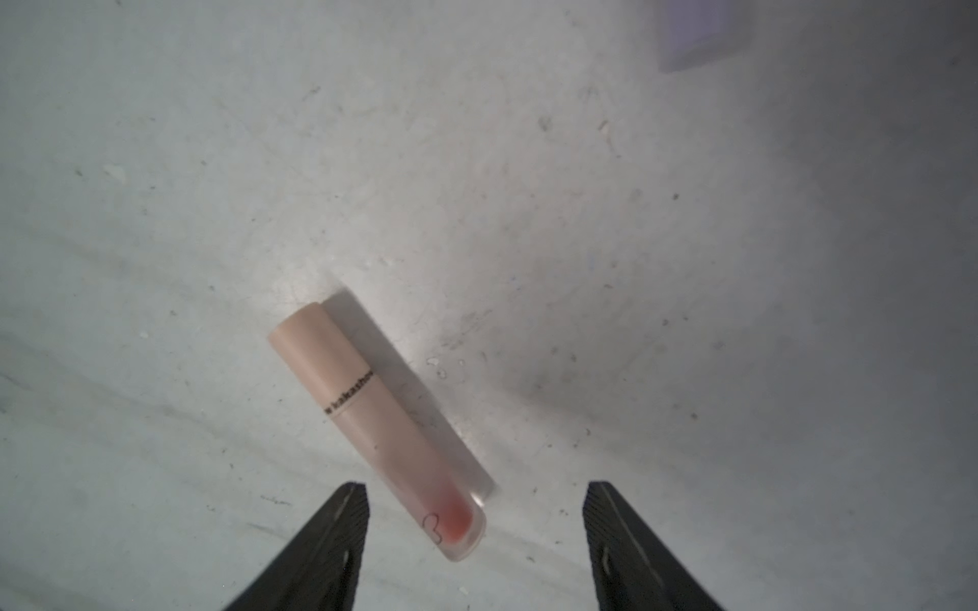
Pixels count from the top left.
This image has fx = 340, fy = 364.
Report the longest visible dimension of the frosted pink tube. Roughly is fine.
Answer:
4 inches
